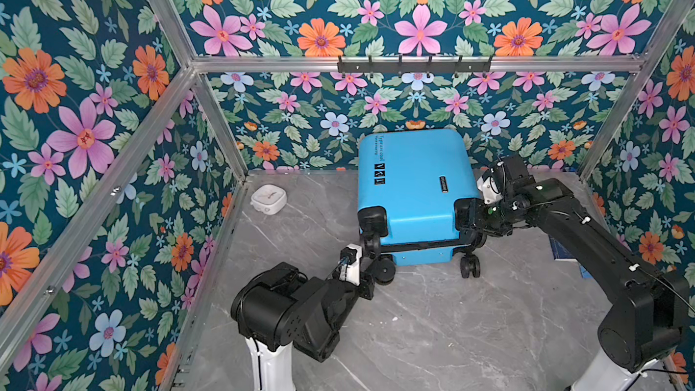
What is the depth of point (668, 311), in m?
0.474
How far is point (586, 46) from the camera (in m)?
0.929
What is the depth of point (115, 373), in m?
0.727
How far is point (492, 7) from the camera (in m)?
0.850
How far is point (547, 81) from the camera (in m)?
1.007
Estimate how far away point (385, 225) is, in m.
0.852
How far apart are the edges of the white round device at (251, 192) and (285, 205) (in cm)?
12.0
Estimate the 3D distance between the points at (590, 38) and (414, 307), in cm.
81.6
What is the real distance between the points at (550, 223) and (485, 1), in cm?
56.5
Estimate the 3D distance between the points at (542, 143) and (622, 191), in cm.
27.3
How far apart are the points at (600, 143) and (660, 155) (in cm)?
23.1
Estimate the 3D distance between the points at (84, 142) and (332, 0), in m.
0.582
